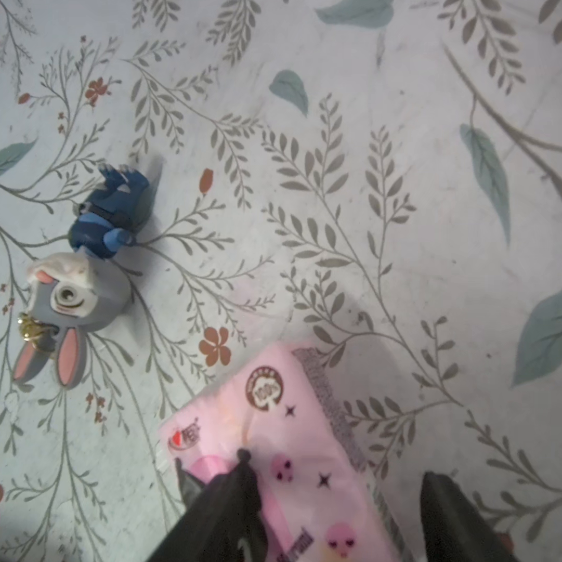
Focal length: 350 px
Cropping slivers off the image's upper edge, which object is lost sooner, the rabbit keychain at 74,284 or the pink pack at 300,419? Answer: The rabbit keychain
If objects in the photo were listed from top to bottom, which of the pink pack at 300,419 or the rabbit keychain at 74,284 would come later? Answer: The pink pack
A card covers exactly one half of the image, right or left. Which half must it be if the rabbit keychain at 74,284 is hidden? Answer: Left
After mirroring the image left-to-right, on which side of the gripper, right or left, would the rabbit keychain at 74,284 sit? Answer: Right
